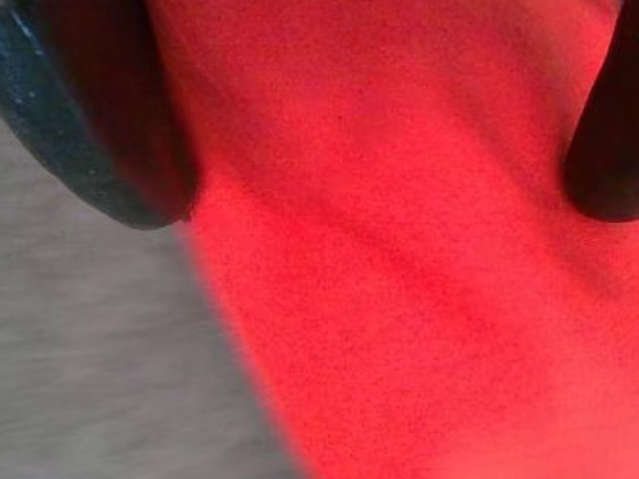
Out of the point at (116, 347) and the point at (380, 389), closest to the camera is the point at (380, 389).
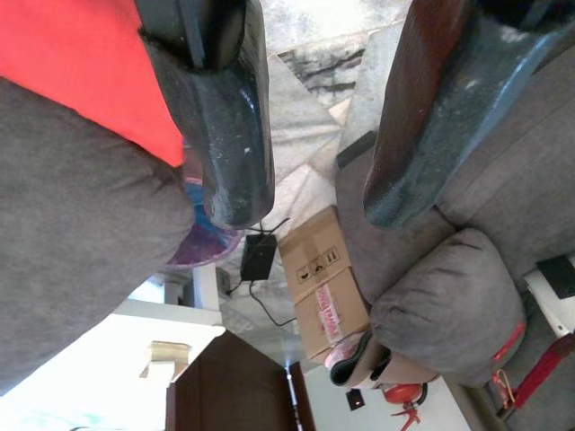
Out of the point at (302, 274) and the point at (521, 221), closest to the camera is the point at (521, 221).
